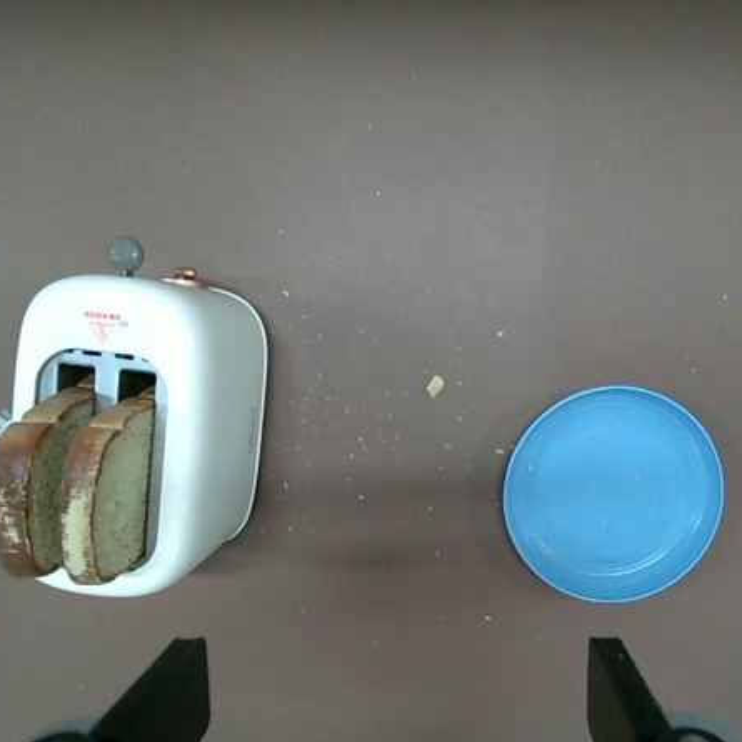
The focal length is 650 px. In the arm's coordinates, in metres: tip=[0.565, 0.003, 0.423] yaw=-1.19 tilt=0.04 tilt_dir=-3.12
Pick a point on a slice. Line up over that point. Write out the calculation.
Slice: pixel (32, 446)
Where the gripper would land: (436, 414)
Gap right in the picture: about -0.225 m
Gap up in the picture: about 0.018 m (measured parallel to the ground, though from here the point appears below the landing spot)
Picture right, in the arm's axes = (cos(yaw), sin(yaw)) = (cos(-1.19), sin(-1.19)) = (0.372, -0.928)
Picture up, in the arm's axes = (-sin(yaw), cos(yaw)) = (0.928, 0.372)
Move = gap right * picture right + gap up * picture up = -0.225 * (0.372, -0.928) + 0.018 * (0.928, 0.372) = (-0.067, 0.215) m
Target = tip + move = (0.565, 0.003) + (-0.067, 0.215) = (0.498, 0.218) m
Distance to move = sqrt((-0.067)^2 + 0.215^2) = 0.225 m
Already lined up (within 0.02 m)? 0.225 >= 0.02, so no
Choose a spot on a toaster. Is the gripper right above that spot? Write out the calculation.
Toaster: pixel (180, 337)
Where the gripper would land: (436, 414)
Gap right in the picture: about -0.165 m
Gap up in the picture: about 0.077 m
Picture right, in the arm's axes = (cos(yaw), sin(yaw)) = (cos(-1.19), sin(-1.19)) = (0.372, -0.928)
Picture up, in the arm's axes = (-sin(yaw), cos(yaw)) = (0.928, 0.372)
Move = gap right * picture right + gap up * picture up = -0.165 * (0.372, -0.928) + 0.077 * (0.928, 0.372) = (0.010, 0.182) m
Target = tip + move = (0.565, 0.003) + (0.010, 0.182) = (0.575, 0.185) m
Distance to move = sqrt(0.010^2 + 0.182^2) = 0.182 m
Lined up (within 0.02 m)? 0.182 >= 0.02, so no
